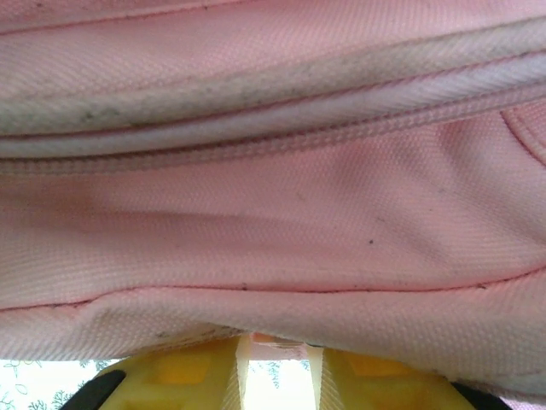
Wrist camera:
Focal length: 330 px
Give me the range from the camera to the backpack at [273, 214]. Report lengths in cm. Roughly is fine.
Answer: Approx. 8 centimeters.
Could you figure out which of the spot at [318, 190] and the spot at [55, 389] is farther away?
Answer: The spot at [55, 389].
Which has more distance from the camera: the spot at [32, 387] or the spot at [231, 330]?
Answer: The spot at [32, 387].
i need the depth for the spot at [189, 355]
Report lengths in cm. Roughly is fine.
Answer: Approx. 7 centimeters.
How far away from the viewer does the spot at [182, 226] sit? Report lengths in cm. Roughly is fine.
Answer: Approx. 8 centimeters.
Calculate the distance from the spot at [182, 226] to the backpack at [273, 214]. Report lengths in cm. Roughly is fine.
Answer: Approx. 2 centimeters.
